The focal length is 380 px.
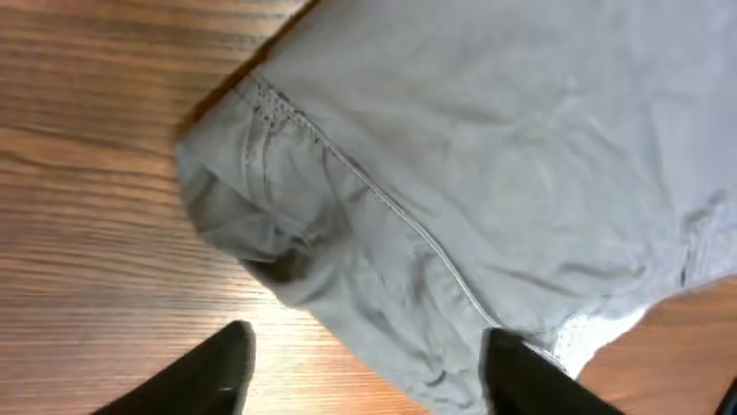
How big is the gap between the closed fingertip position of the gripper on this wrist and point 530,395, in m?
0.040

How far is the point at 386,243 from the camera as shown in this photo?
202mm

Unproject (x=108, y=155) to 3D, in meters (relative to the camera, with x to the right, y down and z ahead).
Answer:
(-0.108, -0.022, 0.153)

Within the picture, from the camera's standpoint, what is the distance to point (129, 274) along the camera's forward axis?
17.4 centimetres

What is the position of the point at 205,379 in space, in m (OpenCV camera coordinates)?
(-0.032, 0.033, 0.072)

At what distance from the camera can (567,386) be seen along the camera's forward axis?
0.063 metres

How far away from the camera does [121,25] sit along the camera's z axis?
13.9 cm

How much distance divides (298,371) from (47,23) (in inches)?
7.89

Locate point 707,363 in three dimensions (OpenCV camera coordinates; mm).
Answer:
(333, 153, 365)

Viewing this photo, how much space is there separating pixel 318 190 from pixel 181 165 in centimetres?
6.1

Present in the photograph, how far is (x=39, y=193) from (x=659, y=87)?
32.6 centimetres

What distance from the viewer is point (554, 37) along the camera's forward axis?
19.2 cm

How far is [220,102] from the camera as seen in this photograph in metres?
0.159

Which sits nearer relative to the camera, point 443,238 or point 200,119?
point 200,119

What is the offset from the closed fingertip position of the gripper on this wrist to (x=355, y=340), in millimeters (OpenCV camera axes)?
(-7, 44, 126)

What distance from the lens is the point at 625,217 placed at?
0.255 meters

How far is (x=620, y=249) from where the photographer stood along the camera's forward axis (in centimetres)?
26.5

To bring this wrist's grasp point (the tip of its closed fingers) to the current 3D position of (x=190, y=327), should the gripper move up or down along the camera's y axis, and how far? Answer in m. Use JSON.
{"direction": "down", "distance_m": 0.028}

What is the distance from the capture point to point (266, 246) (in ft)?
0.605

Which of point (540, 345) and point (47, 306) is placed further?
point (540, 345)

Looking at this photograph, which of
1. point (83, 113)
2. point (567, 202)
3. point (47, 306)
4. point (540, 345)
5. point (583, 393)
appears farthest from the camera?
point (540, 345)

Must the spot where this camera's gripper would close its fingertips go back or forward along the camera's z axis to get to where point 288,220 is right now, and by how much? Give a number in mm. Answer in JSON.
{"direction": "forward", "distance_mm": 86}

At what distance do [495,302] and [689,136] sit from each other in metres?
0.170

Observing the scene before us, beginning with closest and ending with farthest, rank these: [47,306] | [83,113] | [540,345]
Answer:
[83,113]
[47,306]
[540,345]

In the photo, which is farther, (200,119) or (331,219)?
(331,219)

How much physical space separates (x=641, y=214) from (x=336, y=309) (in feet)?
0.726

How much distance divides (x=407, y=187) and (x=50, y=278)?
0.170 meters
